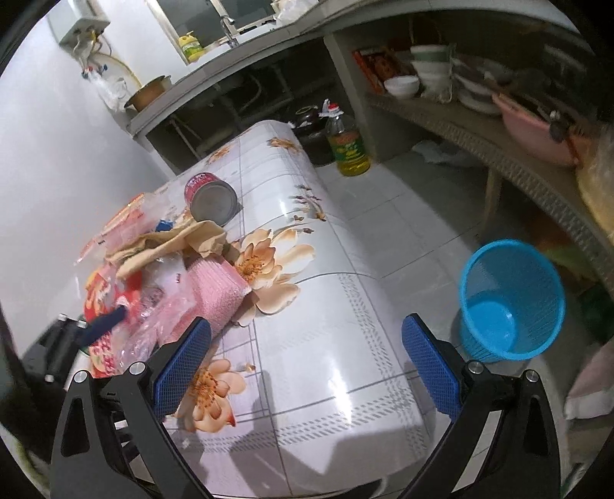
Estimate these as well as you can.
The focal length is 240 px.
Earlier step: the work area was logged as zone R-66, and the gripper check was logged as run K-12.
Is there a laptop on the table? No, there isn't.
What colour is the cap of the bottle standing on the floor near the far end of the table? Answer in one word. Red
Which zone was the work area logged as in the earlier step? Zone R-66
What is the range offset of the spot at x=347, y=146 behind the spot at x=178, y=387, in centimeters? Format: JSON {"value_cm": 88.5}
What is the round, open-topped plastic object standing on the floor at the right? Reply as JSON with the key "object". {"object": "basket"}
